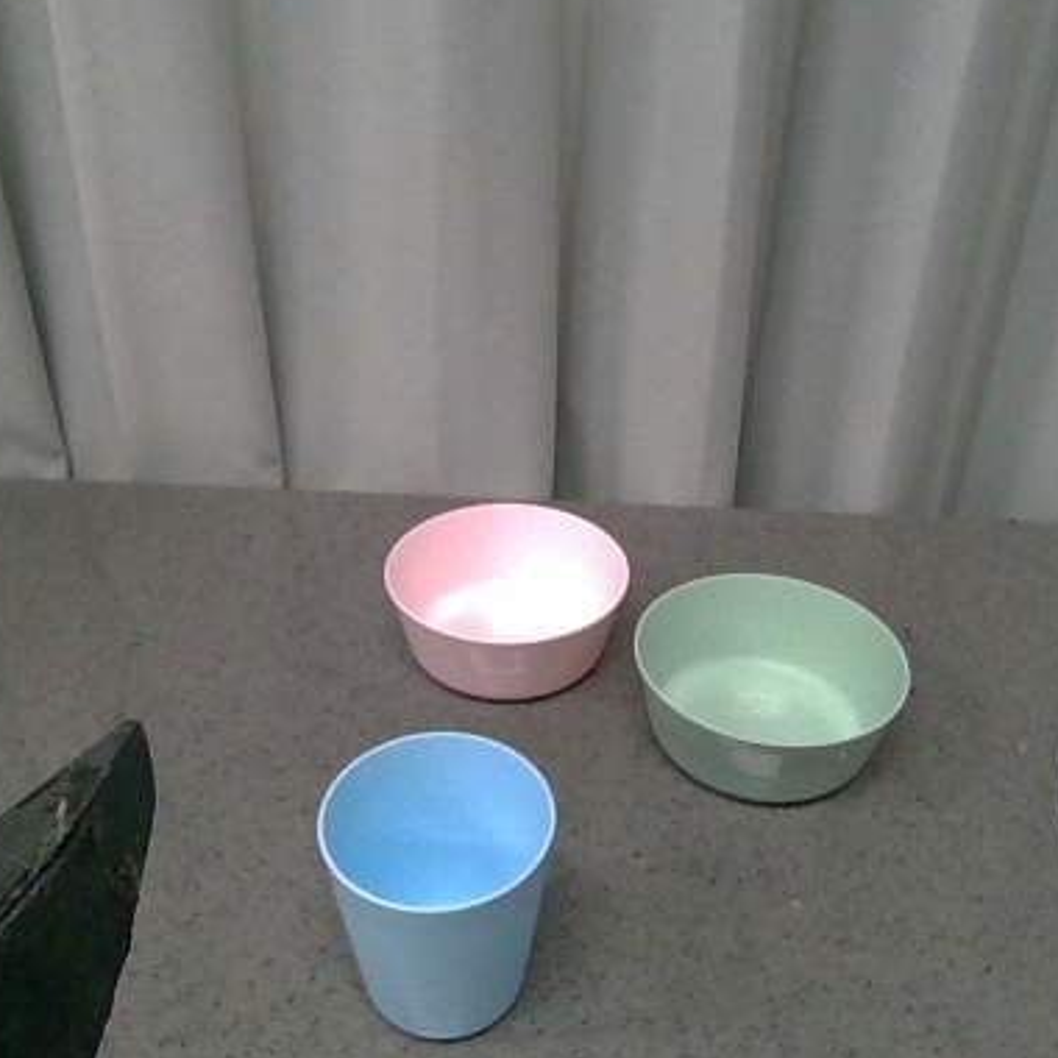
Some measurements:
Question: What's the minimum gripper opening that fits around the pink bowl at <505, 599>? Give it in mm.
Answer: 113 millimetres

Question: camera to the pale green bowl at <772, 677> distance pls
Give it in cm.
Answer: 54.0 centimetres

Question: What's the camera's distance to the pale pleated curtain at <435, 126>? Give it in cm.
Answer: 56.7 centimetres

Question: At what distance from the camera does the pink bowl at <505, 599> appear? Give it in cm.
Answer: 60.0 centimetres

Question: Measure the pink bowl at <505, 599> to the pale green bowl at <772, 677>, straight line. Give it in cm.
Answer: 14.6 centimetres

